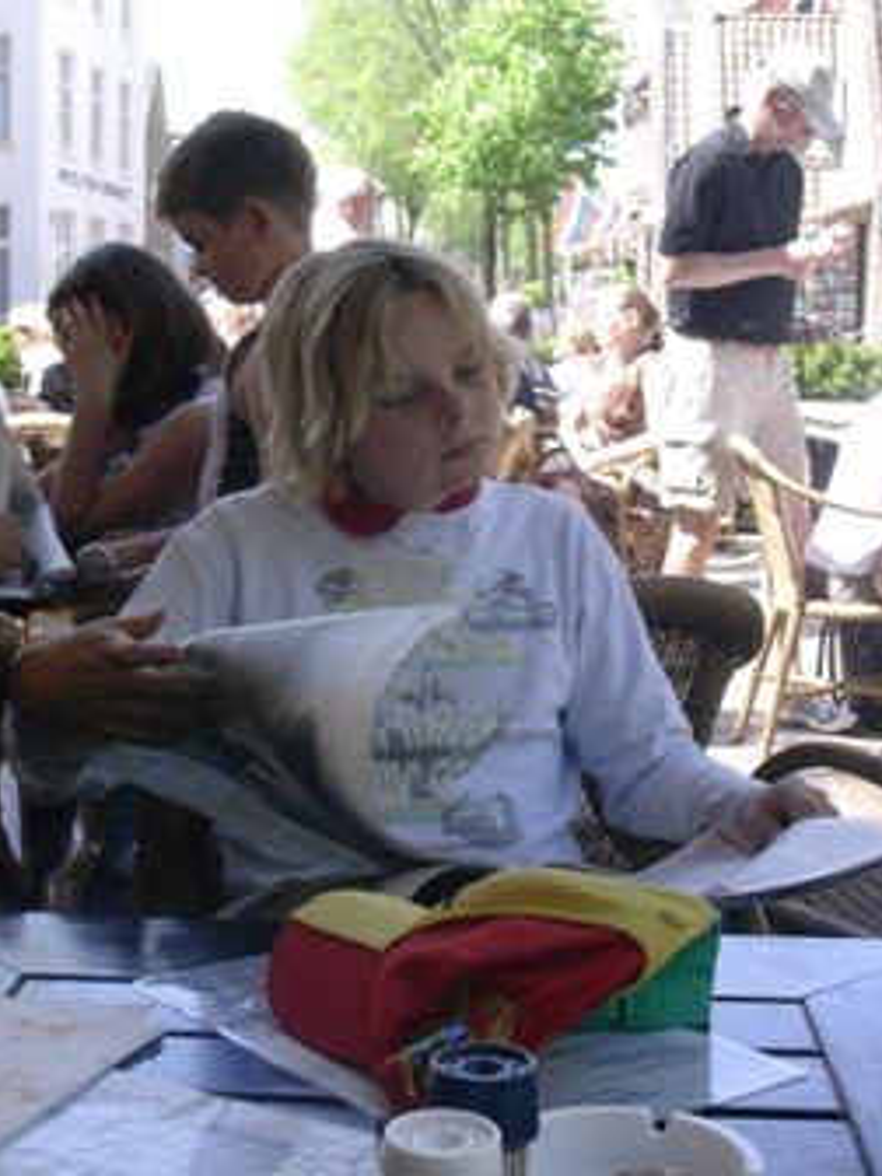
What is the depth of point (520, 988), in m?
1.05
